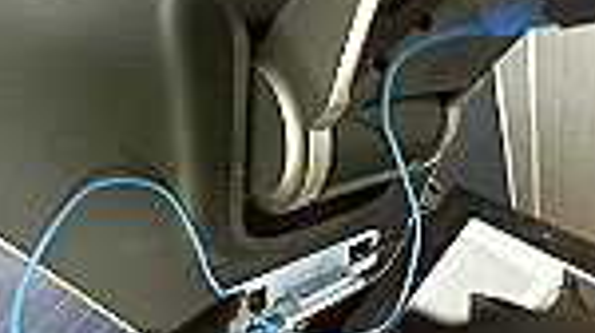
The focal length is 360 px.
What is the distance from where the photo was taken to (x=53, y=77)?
0.21 meters

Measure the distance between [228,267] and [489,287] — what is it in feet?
2.47

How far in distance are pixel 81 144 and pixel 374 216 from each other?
33.0cm

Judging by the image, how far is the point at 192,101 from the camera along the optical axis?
0.26 m

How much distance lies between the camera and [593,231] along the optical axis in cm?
159.5

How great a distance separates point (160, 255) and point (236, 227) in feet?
0.21

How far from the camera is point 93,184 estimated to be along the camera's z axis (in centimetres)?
21.8

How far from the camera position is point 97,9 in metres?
0.22

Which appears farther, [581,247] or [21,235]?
[581,247]

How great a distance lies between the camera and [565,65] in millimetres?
1009

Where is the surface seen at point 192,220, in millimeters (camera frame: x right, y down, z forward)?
(-86, 44, 289)

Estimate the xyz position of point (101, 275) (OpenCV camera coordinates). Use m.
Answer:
(-0.143, 0.080, 0.254)

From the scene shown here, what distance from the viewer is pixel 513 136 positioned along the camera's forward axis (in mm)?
1423

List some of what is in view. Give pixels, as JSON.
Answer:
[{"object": "blue cable", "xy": [398, 160]}]

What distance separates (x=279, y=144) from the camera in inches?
9.29

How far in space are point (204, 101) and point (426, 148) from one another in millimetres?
186

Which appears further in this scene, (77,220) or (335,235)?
(335,235)

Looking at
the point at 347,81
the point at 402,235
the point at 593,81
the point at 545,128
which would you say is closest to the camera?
the point at 347,81
